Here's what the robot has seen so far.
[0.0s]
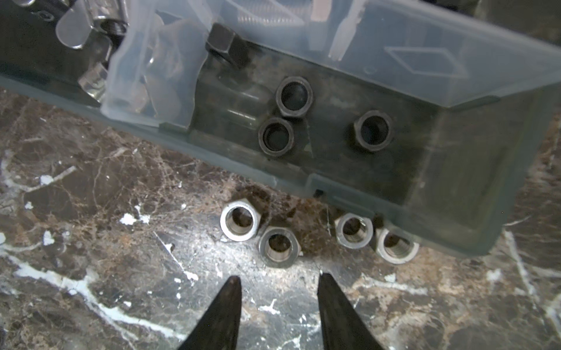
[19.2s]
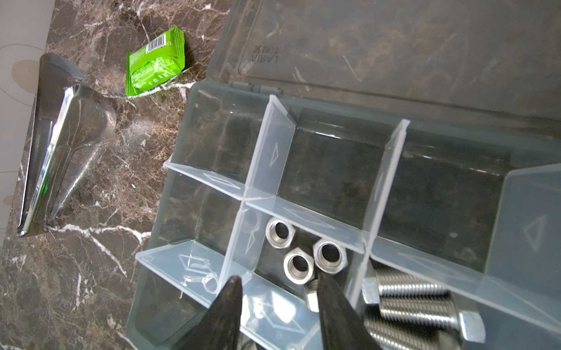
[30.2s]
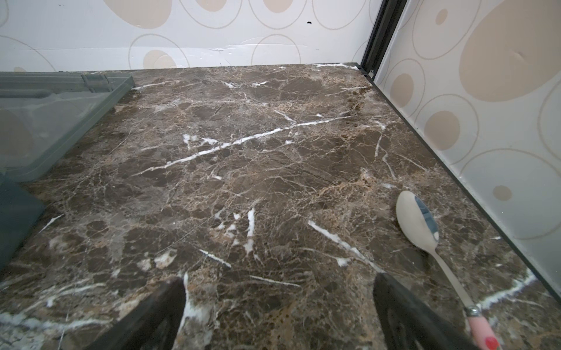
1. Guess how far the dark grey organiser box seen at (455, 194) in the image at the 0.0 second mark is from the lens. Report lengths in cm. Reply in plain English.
That's 9cm.
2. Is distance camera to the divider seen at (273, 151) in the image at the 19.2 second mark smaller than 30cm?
Yes
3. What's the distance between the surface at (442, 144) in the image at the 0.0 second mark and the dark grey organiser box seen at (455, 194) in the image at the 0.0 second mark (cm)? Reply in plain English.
About 3cm apart.
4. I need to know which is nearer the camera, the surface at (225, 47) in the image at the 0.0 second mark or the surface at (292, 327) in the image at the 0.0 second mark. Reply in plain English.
The surface at (225, 47) in the image at the 0.0 second mark sits closer.
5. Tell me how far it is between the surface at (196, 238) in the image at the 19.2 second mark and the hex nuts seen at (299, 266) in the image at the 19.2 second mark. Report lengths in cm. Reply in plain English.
They're about 11cm apart.
